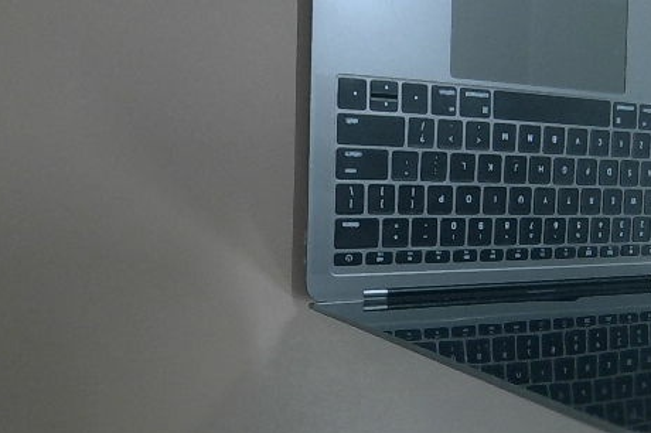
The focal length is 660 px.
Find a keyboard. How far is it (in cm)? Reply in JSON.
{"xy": [456, 173], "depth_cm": 37.5}
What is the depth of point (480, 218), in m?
0.384
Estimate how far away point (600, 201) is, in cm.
42.3
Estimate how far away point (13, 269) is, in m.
0.295
